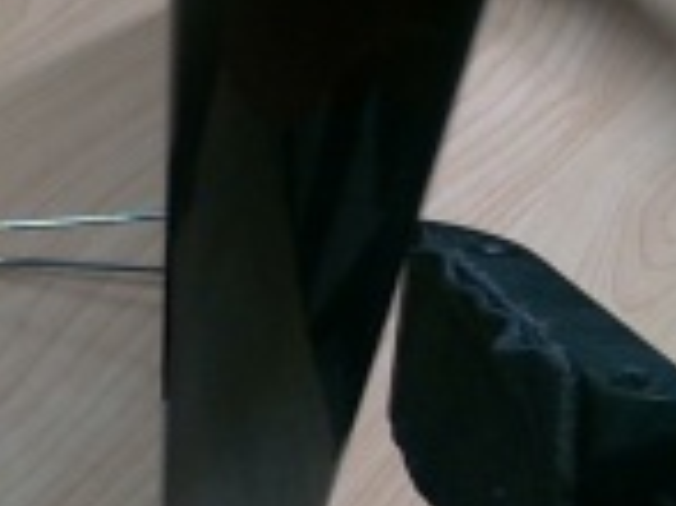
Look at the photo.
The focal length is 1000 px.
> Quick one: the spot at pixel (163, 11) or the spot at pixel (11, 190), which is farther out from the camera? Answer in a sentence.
From the camera's viewpoint, the farther of the spot at pixel (11, 190) and the spot at pixel (163, 11) is the spot at pixel (163, 11).
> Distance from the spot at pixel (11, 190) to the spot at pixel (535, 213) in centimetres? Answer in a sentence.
From the spot at pixel (535, 213) to the spot at pixel (11, 190) it is 19.3 cm.
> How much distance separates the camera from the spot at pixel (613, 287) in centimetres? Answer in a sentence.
The depth at the spot at pixel (613, 287) is 38.1 cm.
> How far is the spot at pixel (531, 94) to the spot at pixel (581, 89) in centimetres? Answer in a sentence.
The distance from the spot at pixel (531, 94) to the spot at pixel (581, 89) is 2.9 cm.
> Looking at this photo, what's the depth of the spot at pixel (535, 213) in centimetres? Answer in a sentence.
The spot at pixel (535, 213) is at a depth of 38.8 cm.
